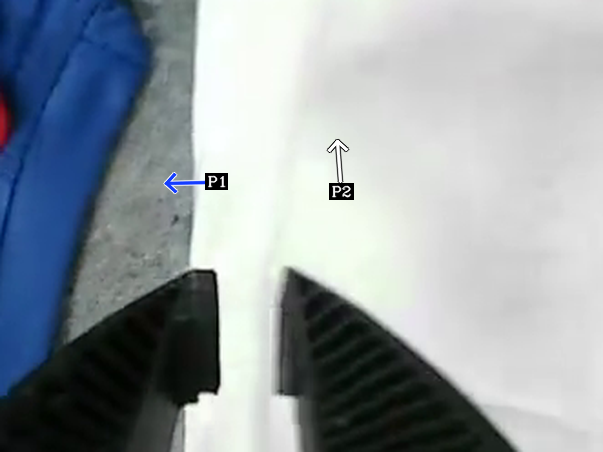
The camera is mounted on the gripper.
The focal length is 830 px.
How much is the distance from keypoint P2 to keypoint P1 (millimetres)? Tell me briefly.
Just about 39 millimetres.
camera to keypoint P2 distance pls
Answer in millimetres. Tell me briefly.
It's 177 millimetres away.
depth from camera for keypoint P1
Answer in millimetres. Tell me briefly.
181 millimetres or so.
